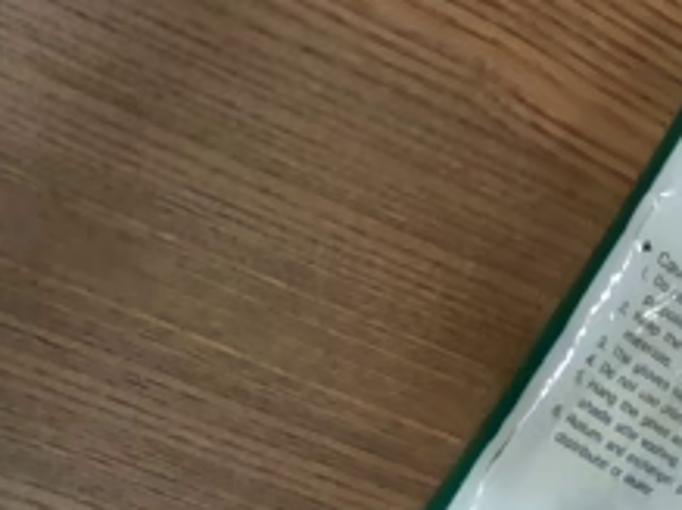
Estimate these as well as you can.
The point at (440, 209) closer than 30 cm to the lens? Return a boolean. true
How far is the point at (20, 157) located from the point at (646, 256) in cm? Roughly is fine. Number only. 11
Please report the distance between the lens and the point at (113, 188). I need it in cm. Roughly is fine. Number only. 19
